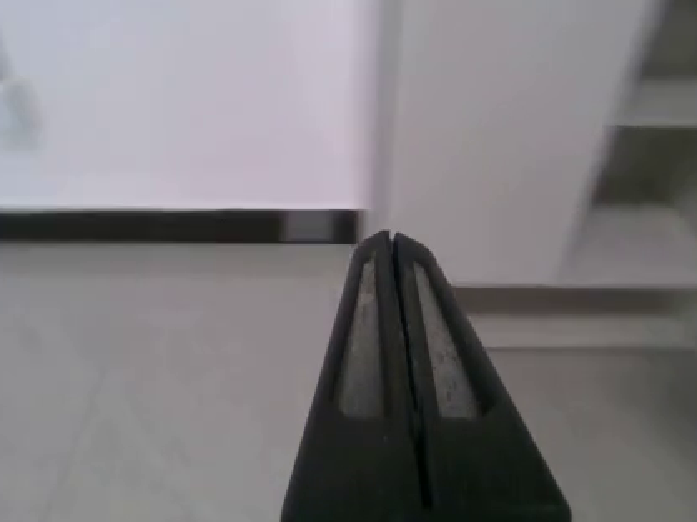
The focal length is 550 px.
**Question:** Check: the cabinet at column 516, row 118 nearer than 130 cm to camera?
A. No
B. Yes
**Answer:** B

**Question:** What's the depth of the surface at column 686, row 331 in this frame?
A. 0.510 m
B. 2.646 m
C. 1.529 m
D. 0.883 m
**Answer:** D

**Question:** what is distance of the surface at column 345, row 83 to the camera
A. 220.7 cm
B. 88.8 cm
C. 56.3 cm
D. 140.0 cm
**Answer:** B

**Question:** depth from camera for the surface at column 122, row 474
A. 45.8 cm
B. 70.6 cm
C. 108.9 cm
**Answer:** B

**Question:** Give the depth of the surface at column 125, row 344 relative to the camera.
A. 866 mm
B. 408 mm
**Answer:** A

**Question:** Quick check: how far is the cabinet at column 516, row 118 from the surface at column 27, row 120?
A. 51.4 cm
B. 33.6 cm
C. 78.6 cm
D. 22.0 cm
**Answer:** C

